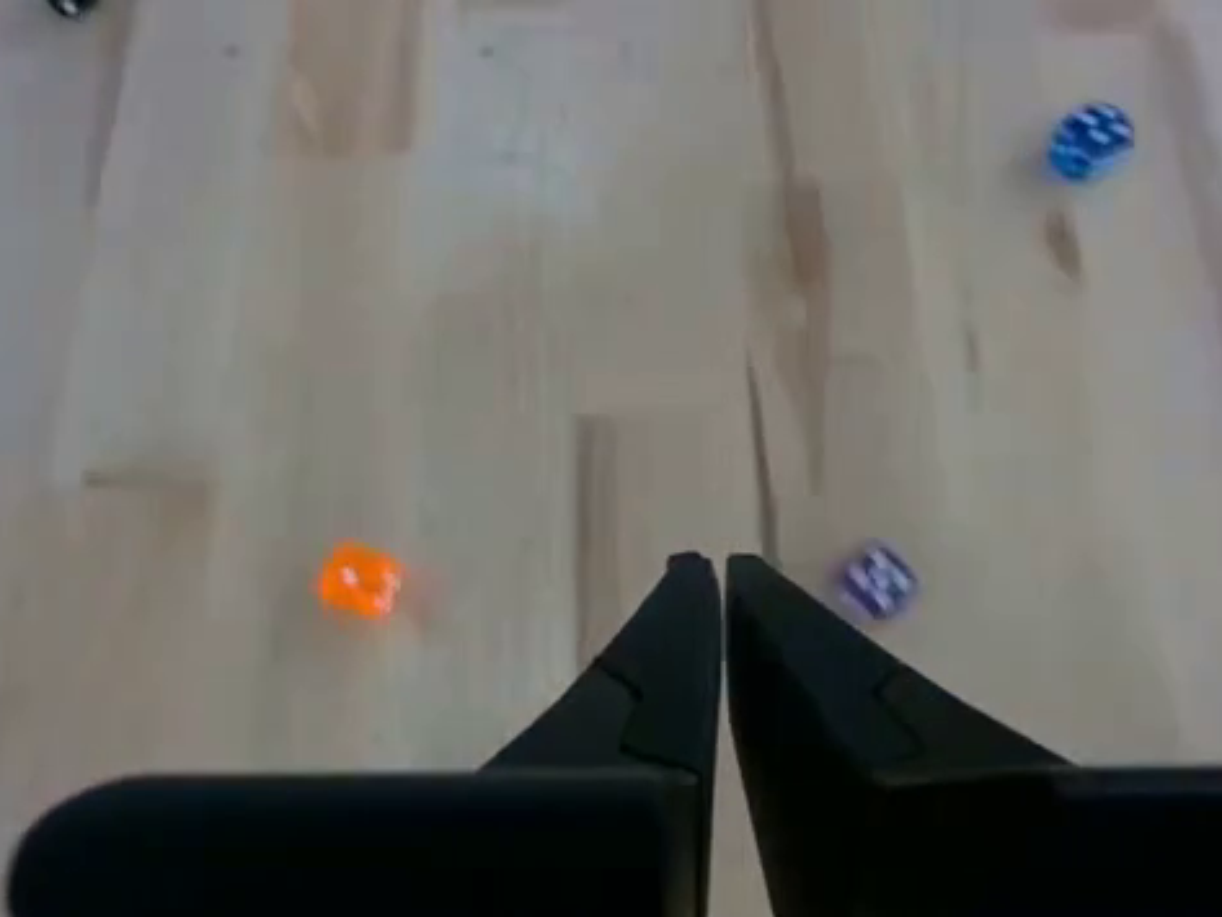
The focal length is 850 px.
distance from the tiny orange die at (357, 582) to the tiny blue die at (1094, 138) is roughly 8.3 in
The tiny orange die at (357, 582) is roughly 0.7 in across.
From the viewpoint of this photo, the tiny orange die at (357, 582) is 7.2 in away.
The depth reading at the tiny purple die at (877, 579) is 7.5 in.
